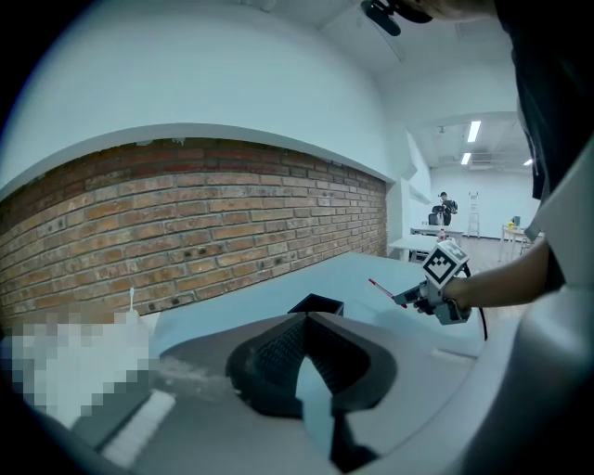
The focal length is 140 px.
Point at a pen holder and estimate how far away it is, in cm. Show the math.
Pixel: (316, 302)
Endpoints: (298, 303), (344, 305)
Apparent size = sqrt((344 - 298)^2 + (305 - 303)^2) = 46 px
Real size: about 9.6 cm
Distance from the camera = focal length * real size / apparent size = 140 * 9.6 / 46 = 29.2 cm
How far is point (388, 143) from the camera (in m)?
1.144
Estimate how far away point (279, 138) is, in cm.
51.2
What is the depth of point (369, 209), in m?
1.201
